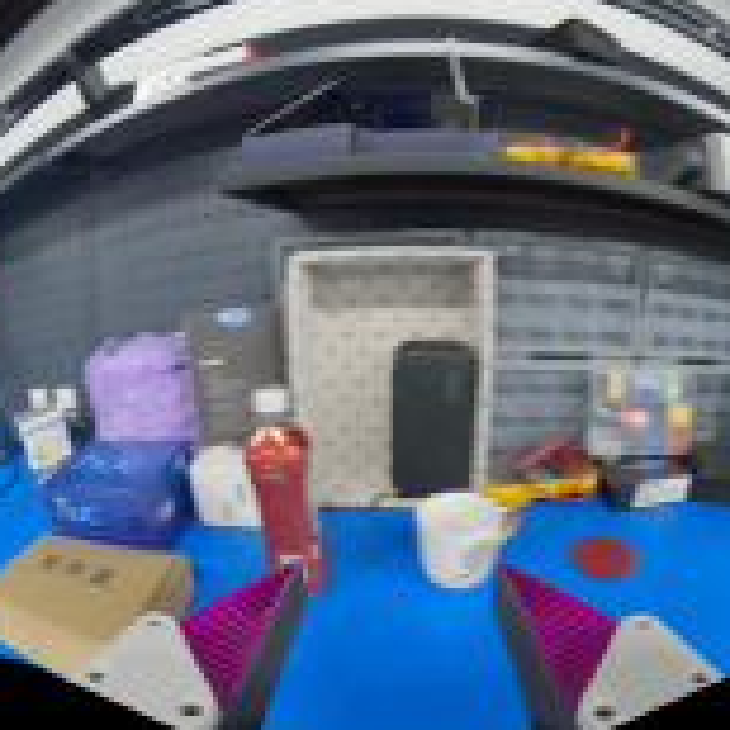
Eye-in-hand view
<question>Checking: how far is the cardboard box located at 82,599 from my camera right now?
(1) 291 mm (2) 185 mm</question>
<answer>1</answer>
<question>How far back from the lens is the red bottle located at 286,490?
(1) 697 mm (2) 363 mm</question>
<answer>2</answer>
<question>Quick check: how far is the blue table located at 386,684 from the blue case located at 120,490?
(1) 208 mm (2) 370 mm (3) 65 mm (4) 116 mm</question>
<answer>2</answer>
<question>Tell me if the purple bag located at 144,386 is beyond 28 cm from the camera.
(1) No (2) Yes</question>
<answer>2</answer>
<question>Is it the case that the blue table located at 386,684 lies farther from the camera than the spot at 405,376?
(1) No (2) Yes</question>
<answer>1</answer>
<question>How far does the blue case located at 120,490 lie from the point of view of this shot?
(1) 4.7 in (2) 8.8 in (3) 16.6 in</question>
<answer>3</answer>
